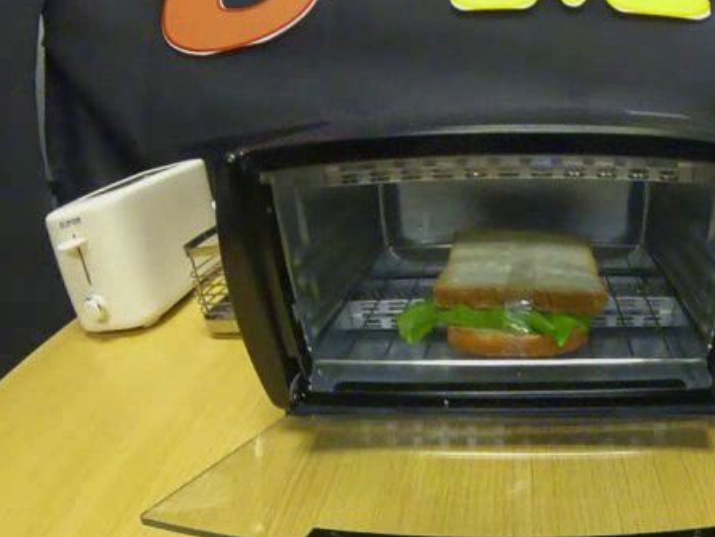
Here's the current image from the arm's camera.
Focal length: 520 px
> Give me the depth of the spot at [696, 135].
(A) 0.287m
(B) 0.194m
(B) 0.194m
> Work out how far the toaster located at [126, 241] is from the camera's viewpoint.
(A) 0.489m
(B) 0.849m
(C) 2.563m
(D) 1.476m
(A) 0.489m
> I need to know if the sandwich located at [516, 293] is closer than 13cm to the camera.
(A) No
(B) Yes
(A) No
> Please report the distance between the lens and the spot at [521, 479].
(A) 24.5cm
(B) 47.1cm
(A) 24.5cm
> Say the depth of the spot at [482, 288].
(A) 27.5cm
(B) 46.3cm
(A) 27.5cm
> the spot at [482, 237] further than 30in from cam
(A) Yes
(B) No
(B) No
